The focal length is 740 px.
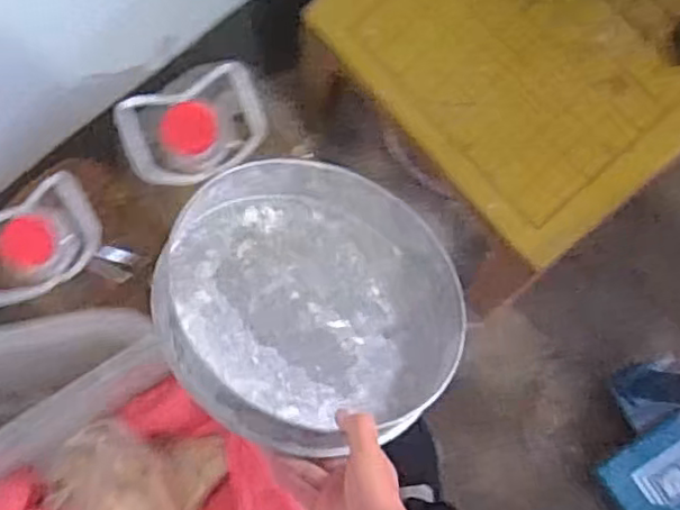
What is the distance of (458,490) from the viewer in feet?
4.56

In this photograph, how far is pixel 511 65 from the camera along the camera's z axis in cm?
96.5

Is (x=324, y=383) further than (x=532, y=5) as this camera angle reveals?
No

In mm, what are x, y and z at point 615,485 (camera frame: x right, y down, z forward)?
(476, 405, 1272)

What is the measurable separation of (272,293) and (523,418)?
78.6cm

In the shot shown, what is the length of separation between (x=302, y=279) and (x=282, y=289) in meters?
0.03

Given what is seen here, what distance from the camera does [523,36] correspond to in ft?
3.21

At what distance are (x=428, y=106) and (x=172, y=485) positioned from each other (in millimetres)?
670

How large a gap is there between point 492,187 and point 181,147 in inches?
15.54

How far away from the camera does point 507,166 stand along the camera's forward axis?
960 mm

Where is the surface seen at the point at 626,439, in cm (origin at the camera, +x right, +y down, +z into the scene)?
(50.3, 33.0, 130.0)

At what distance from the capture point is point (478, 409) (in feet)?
4.58

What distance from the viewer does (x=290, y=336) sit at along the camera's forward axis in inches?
29.07

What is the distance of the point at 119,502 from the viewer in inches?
41.60

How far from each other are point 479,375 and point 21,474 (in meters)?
0.81

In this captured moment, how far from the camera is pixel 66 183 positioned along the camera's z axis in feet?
3.07

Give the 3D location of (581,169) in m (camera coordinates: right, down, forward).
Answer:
(0.306, -0.105, 0.968)

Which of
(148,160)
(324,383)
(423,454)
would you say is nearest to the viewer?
(324,383)

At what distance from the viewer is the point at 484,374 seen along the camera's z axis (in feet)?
4.56

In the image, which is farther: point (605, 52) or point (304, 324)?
point (605, 52)

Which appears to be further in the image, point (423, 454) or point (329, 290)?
point (423, 454)

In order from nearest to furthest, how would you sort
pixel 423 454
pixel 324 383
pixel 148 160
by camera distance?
1. pixel 324 383
2. pixel 148 160
3. pixel 423 454

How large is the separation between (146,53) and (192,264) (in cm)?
53.4
